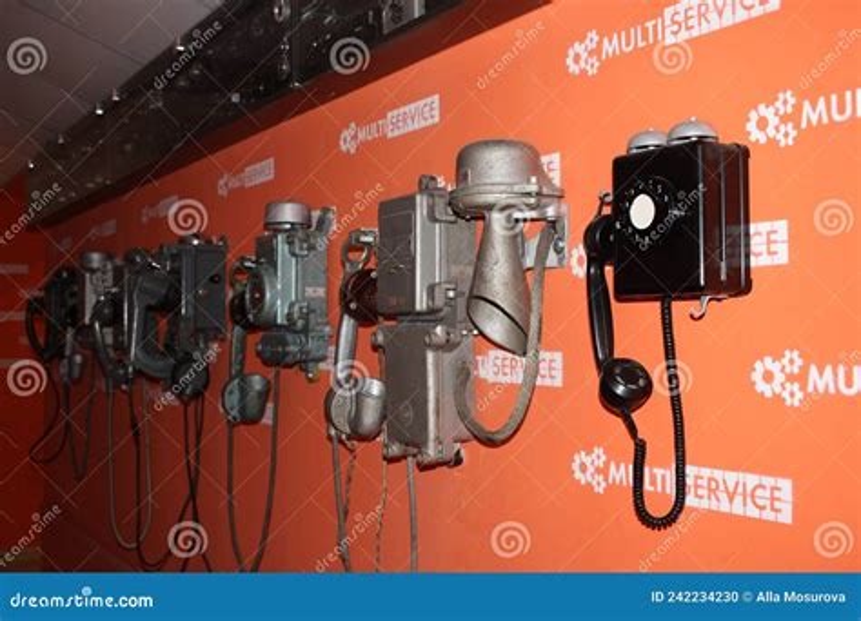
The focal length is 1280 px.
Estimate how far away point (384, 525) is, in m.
2.383
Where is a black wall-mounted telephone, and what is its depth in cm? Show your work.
Pixel: (667, 262)
Opposite edges: (638, 516), (689, 120)
Size in the image = √((689 - 638)² + (516 - 120)²) = 399 px
Physical size ≈ 53.2 cm
Depth = focal length · physical size / size in the image = 1280 · 53.2 / 399 = 170.7 cm
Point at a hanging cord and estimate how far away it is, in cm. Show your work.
Pixel: (674, 436)
Opposite edges: (656, 529), (669, 298)
Size in the image = √((669 - 656)² + (529 - 298)²) = 231 px
Physical size ≈ 31.5 cm
Depth = focal length · physical size / size in the image = 1280 · 31.5 / 231 = 174.5 cm
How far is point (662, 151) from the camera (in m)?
1.713
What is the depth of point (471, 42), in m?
2.171
